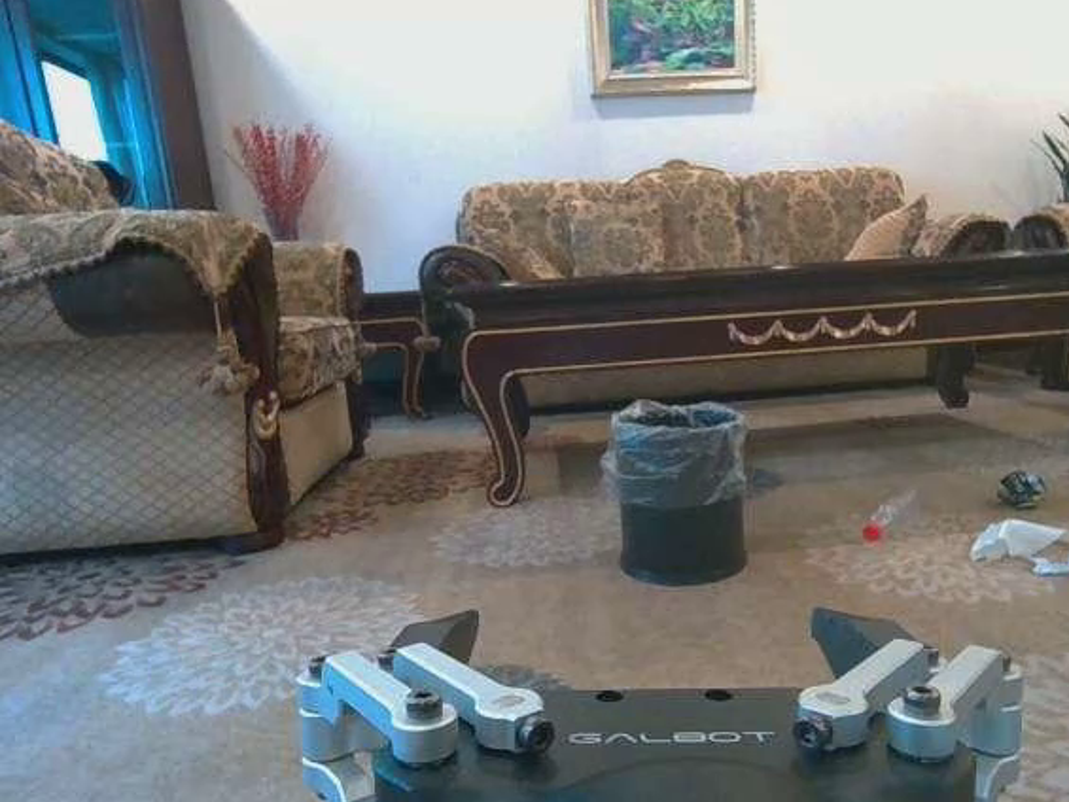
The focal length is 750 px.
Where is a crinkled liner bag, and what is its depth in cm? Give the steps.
Position in the image: (674, 454)
Edges: (606, 452), (742, 456)
Span in the image = √((742 - 606)² + (456 - 452)²) = 136 px
True span ≈ 22.7 cm
Distance from the camera = focal length · true span / span in the image = 750 · 22.7 / 136 = 125.2 cm
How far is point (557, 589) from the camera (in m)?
1.277
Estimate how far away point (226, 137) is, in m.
3.433
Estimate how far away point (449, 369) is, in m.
3.000
